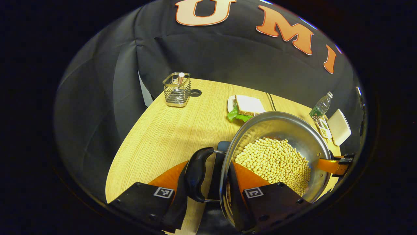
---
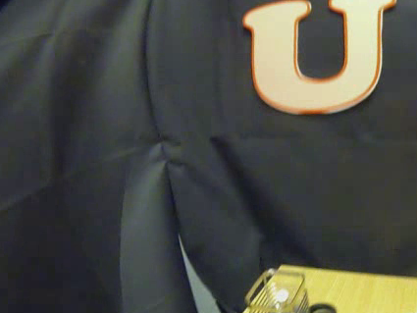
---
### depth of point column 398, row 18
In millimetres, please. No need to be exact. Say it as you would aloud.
four hundred seventy-nine millimetres

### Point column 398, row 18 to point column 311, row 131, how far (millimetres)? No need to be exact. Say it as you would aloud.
three hundred nineteen millimetres

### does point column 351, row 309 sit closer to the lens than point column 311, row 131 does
yep

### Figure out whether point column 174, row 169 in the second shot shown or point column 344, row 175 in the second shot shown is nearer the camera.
point column 344, row 175 in the second shot shown

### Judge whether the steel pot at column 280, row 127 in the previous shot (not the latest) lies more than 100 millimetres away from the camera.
yep

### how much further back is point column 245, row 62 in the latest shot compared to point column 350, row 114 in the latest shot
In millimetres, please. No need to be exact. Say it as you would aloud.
one hundred forty-eight millimetres

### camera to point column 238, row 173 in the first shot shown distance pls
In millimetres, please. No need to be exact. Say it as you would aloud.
one hundred six millimetres

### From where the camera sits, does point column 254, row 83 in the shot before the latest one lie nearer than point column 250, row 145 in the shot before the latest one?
nope

